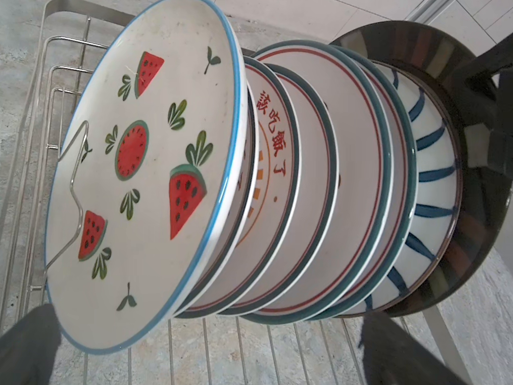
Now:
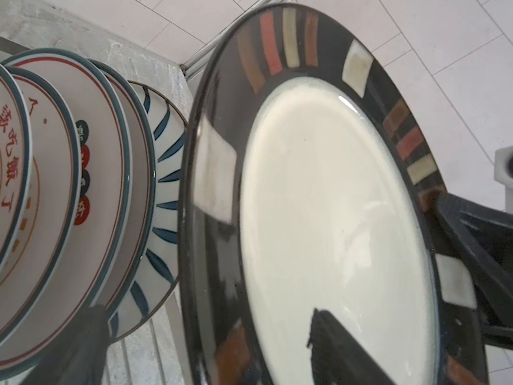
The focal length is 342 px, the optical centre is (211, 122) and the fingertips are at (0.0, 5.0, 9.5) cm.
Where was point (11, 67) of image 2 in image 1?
[256, 62]
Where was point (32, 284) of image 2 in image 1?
[312, 237]
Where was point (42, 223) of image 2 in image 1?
[311, 185]
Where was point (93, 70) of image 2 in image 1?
[332, 52]
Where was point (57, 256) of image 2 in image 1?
[327, 215]
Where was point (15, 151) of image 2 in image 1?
[278, 127]
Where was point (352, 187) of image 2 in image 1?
out of view
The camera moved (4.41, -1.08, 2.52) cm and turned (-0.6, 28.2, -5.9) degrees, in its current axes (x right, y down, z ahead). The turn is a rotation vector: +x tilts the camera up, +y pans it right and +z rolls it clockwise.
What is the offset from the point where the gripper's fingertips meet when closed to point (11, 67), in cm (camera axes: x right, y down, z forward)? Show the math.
In image 1: (256, 62)
Lens distortion: small
Corrected for the turn = (256, 62) rotated by (0.6, -28.2, 5.9) degrees = (89, 51)
Disparity in x = 89 - 11 = 78 px
Pixels from centre = 89 - 211 = -122 px
Depth = (focal length * move right - pixels from centre * move ahead) / disparity = (342 * 4.41 - (-122) * 2.52) / 78 = (1508.22 - (-307.44)) / 78 = 1815.66 / 78 = 23.3 cm
Right of the camera = (x - centre x) * depth / focal length = (11 - 211) * 23.3 / 342 = -13.6 cm
Down from the camera = (y - centre y) * depth / focal length = (67 - 122) * 23.3 / 342 = -3.7 cm
From the fingertips = (right, down, depth) - fingertips = (-13.6, -3.7, 23.3) - (0.0, 5.0, 9.5) = (-13.6, -8.7, 13.8) cm
Between the fingers? no
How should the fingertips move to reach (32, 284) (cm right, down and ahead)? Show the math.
In image 1: (312, 237)
Lens distortion: small
Corrected for the turn = (312, 237) rotated by (0.6, -28.2, 5.9) degrees = (128, 232)
Disparity in x = 128 - 32 = 96 px
Pixels from centre = 128 - 211 = -83 px
Depth = (focal length * move right - pixels from centre * move ahead) / disparity = (342 * 4.41 - (-83) * 2.52) / 96 = (1508.22 - (-209.16)) / 96 = 1717.38 / 96 = 17.9 cm
Right of the camera ~ -9.3 cm
Down from the camera ~ 7.9 cm
From the fingertips = (right, down, depth) - fingertips = (-9.3, 7.9, 17.9) - (0.0, 5.0, 9.5) = (-9.3, 2.9, 8.4) cm
Between the fingers? no
